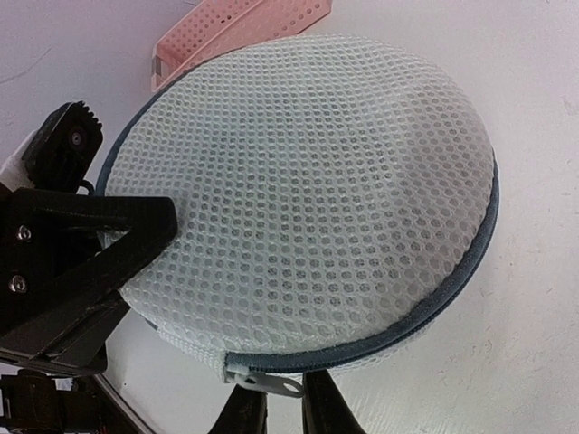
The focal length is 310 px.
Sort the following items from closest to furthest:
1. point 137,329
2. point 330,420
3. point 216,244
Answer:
1. point 330,420
2. point 216,244
3. point 137,329

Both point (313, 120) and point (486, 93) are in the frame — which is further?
point (486, 93)

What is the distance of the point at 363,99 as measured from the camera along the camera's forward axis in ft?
0.43

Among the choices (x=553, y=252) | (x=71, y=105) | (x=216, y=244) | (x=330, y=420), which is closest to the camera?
(x=330, y=420)

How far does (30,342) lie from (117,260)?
0.04 meters

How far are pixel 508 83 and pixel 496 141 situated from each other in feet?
0.23

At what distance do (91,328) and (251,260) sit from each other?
66 millimetres

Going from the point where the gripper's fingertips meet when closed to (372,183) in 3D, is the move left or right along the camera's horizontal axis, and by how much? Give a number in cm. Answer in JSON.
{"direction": "right", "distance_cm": 3.0}

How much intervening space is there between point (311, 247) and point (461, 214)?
0.05 m

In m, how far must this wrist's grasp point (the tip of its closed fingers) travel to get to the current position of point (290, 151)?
0.08

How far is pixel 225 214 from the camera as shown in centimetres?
9.9

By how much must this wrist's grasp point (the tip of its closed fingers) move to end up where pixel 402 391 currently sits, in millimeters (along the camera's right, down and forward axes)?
(85, 75, 97)

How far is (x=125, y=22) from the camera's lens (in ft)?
1.53

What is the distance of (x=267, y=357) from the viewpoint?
0.07 meters

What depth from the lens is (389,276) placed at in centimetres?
8.3

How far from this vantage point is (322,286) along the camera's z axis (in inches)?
3.27

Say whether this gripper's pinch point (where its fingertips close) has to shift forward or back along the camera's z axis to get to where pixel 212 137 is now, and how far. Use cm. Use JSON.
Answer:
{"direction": "forward", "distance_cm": 2.7}

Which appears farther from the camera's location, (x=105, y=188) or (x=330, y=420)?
(x=105, y=188)

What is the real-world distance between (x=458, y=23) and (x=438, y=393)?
37.0cm

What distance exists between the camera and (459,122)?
0.11 meters

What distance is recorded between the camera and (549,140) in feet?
0.61

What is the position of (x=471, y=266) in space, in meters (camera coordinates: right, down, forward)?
(0.056, 0.015, 0.081)

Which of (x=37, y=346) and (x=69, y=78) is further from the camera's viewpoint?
(x=69, y=78)

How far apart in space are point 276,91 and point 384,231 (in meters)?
0.08

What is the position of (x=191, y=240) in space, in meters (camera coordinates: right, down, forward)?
(-0.029, 0.007, 0.094)

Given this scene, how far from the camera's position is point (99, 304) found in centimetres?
8.6

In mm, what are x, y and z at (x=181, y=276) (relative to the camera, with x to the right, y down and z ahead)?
(-30, 17, 87)
